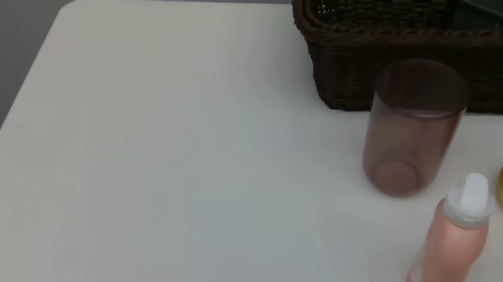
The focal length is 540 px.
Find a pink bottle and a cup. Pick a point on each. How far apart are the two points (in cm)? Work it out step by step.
Pink bottle: at (457, 237), depth ≈ 33.0 cm
Cup: at (421, 95), depth ≈ 40.0 cm
Gap in the image plane ≈ 10.1 cm
Depth gap = 40.0 - 33.0 = 7.0 cm
Total distance = sqrt(gap in the image plane^2 + depth gap^2) = sqrt(10.1^2 + 7.0^2) = 12.3 cm
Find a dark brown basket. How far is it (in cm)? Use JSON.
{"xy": [355, 37], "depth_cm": 45.1}
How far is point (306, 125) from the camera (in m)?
0.520
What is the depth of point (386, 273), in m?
0.426
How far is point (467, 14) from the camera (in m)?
0.542
